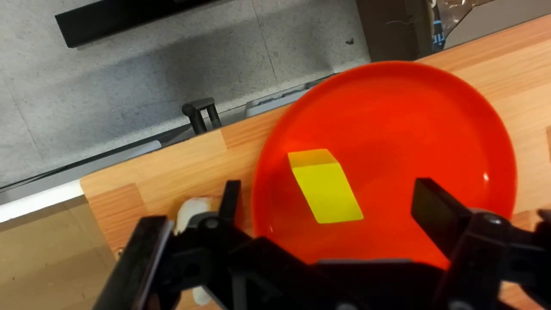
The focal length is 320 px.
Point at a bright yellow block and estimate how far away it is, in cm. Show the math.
Pixel: (318, 172)
Opposite edges: (304, 195), (345, 176)
Apparent size = √((345 - 304)² + (195 - 176)²) = 45 px
True size ≈ 2.4 cm
Distance = focal length × true size / apparent size = 320 × 2.4 / 45 = 17.1 cm
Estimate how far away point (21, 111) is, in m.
0.742
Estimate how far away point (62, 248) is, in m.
0.321
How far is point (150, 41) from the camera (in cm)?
72.7
